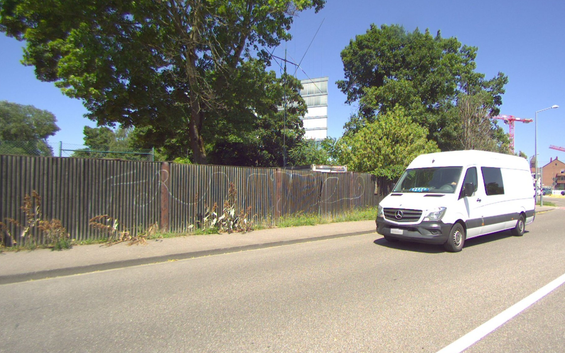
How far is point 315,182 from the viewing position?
12061 millimetres

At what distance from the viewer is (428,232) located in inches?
290

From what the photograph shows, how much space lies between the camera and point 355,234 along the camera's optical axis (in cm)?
943

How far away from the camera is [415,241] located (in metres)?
8.28

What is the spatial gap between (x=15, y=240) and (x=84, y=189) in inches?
66.7

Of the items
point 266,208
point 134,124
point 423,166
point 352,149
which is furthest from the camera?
point 352,149

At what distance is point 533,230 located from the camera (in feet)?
33.9

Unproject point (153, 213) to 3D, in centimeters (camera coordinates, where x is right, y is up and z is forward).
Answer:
(-367, -100, 868)

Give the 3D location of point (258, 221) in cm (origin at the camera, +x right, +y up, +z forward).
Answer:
(-82, -151, 1047)

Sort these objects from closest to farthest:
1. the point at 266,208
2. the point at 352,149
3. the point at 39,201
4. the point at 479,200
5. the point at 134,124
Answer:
the point at 39,201, the point at 479,200, the point at 266,208, the point at 134,124, the point at 352,149

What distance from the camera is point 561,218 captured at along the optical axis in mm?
14491

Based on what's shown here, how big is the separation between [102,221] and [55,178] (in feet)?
4.76

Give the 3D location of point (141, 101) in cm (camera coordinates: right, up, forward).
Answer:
(-672, 345, 1466)

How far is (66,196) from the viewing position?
754 cm

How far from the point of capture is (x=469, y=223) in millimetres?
7664

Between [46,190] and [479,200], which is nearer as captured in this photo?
[46,190]

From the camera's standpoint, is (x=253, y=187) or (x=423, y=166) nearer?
(x=423, y=166)

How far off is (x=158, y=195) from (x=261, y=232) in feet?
10.3

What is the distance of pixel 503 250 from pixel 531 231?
4.30 metres

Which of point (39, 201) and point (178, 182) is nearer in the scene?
point (39, 201)

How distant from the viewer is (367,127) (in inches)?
840

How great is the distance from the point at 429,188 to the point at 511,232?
4.03 meters

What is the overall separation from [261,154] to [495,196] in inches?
889
